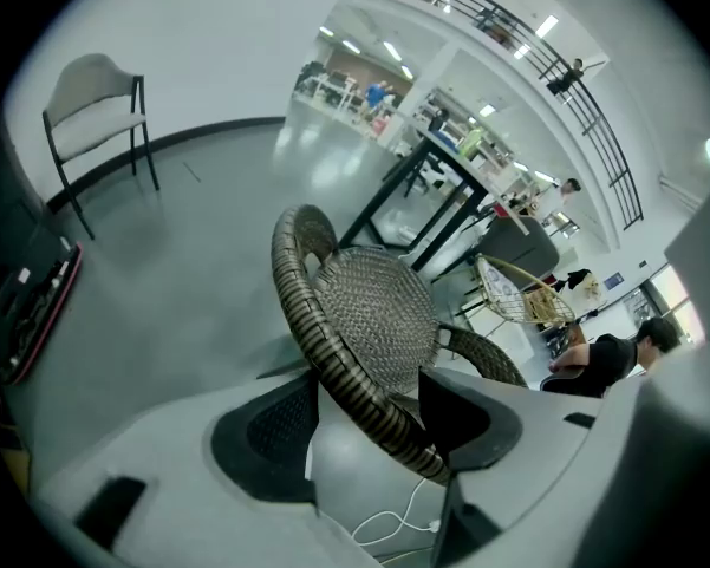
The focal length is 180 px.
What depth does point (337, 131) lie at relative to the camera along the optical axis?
2.322 m

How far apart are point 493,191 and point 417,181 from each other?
243.0cm

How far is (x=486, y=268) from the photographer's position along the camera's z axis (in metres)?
0.666

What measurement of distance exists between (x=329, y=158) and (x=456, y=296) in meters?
1.842

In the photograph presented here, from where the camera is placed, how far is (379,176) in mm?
1940

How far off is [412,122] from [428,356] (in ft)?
2.305

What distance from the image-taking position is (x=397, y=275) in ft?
1.740

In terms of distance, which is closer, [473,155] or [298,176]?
[473,155]

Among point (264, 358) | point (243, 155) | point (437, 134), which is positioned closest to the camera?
point (264, 358)

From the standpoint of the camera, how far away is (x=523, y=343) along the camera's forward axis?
1102mm

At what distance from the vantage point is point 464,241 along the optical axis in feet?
7.320

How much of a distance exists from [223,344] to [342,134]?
3.172 metres

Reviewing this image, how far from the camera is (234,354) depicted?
536 millimetres

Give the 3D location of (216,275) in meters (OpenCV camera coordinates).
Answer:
(-0.567, -0.033, 0.638)

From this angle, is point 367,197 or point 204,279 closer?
point 204,279

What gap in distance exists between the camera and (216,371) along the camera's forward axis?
18.91 inches

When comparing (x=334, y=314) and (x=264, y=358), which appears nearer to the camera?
(x=334, y=314)

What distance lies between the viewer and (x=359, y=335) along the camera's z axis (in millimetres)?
407

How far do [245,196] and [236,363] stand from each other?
90.9cm

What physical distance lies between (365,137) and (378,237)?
2951mm

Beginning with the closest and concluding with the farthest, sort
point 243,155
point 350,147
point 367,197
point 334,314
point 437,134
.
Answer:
point 334,314 < point 437,134 < point 243,155 < point 367,197 < point 350,147

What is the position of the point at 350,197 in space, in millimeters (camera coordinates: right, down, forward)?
(-45, -723, 1409)

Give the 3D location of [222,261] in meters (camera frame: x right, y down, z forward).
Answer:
(-0.572, -0.095, 0.679)
